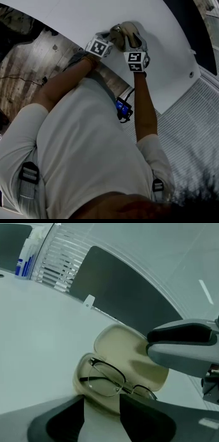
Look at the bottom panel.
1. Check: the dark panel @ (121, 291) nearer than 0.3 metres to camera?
nope
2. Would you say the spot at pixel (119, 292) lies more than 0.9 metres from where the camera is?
nope
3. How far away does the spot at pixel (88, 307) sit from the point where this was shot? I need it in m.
0.439
